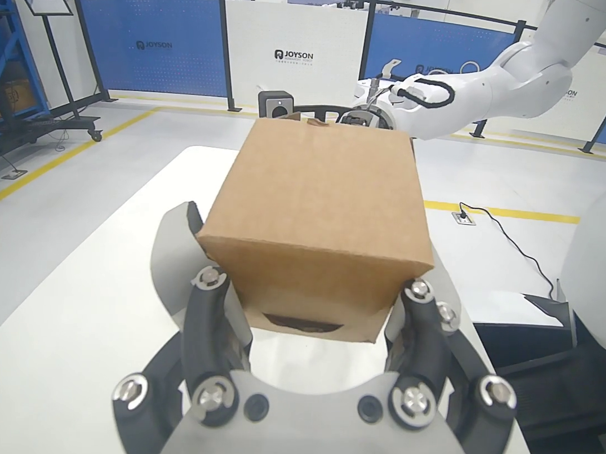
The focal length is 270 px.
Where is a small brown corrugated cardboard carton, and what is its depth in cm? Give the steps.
Position in the image: (315, 225)
Opposite edges: (208, 214), (429, 243)
Size in pixels = sqrt((429 - 208)**2 + (243 - 214)**2) = 223 px
True size ~ 7.6 cm
Distance = focal length * true size / size in pixels = 270 * 7.6 / 223 = 9.2 cm
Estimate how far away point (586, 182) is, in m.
2.277
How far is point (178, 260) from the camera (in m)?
0.089
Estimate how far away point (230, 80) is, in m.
2.869
